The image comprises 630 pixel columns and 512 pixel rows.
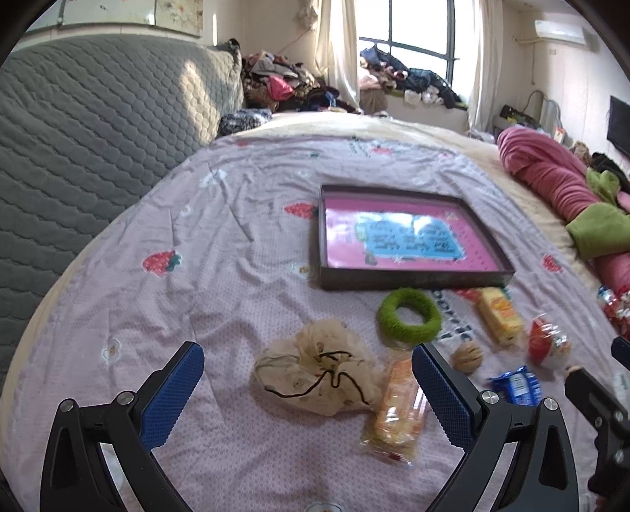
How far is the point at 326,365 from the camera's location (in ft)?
0.56

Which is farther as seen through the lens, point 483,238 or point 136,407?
point 483,238

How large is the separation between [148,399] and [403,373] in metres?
0.19

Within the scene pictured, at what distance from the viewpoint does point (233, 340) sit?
0.23 meters

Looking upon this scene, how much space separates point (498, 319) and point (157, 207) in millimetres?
591

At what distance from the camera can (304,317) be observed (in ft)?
0.85

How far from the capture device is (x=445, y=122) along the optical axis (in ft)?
7.63

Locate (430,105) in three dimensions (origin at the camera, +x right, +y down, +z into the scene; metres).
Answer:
(1.312, -1.737, 2.233)

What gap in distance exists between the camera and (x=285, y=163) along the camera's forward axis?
1.962 ft

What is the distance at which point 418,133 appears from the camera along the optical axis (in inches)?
44.77

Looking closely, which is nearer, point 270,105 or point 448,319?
point 448,319

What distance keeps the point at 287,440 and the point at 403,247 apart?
0.30 meters

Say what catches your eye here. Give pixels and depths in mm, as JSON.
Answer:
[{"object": "orange snack pack", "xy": [394, 415], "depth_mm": 158}, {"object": "beige drawstring pouch", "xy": [314, 375], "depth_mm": 167}]

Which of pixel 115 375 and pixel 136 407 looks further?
pixel 115 375

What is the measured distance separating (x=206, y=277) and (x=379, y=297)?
8.62 inches

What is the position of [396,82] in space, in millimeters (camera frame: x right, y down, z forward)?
(914, -1948, 2182)

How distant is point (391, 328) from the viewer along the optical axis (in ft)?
0.77

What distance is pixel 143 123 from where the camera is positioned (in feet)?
1.75
